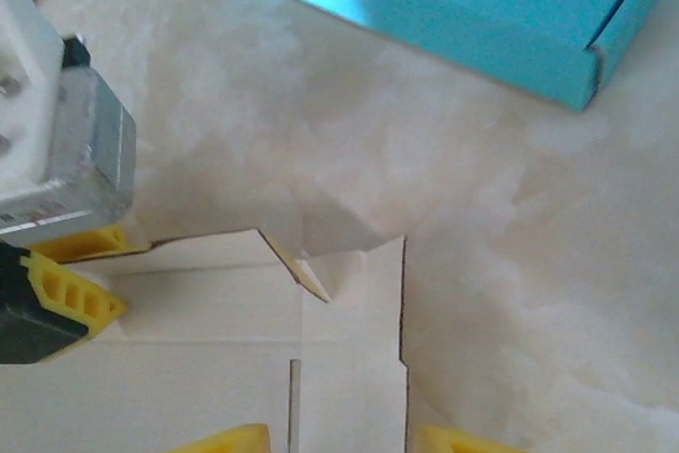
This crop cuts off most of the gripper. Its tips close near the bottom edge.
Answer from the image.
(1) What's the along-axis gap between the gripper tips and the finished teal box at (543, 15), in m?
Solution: 0.107 meters
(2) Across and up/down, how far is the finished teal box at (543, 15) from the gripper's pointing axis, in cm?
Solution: 6.4 centimeters right, 7.1 centimeters up
